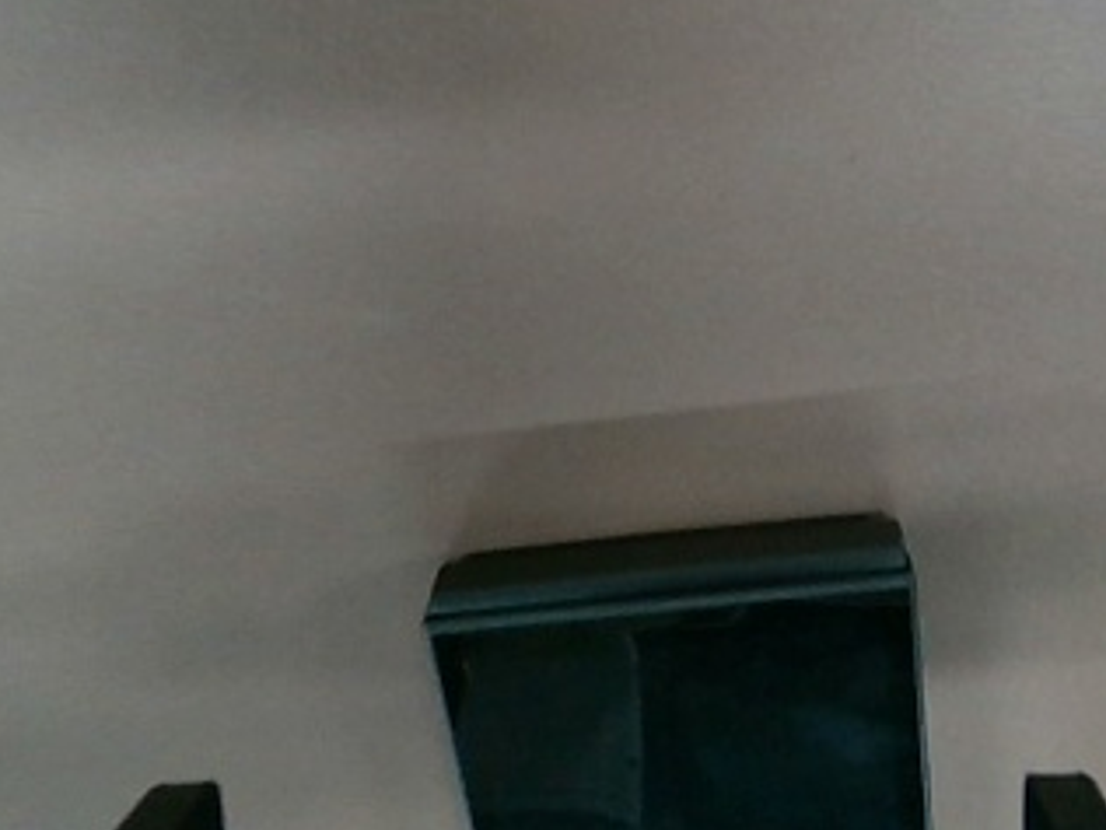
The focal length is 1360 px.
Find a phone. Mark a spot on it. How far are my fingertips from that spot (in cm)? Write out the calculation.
Where the fingertips would meet: pixel (626, 803), depth ≈ 16.4 cm
Phone: pixel (684, 768), depth ≈ 21.1 cm
Ahead = object depth − fingertip depth = 21.1 − 16.4 = 4.7 cm
Right of the fingertips ≈ 0.6 cm
Down from the fingertips ≈ 1.2 cm
Straight-line distance = √(ahead² + right² + down²) = √(4.7² + 0.6² + 1.2²) = 4.9 cm
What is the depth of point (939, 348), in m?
0.201
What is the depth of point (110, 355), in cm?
20.0
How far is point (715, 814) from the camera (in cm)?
21.4
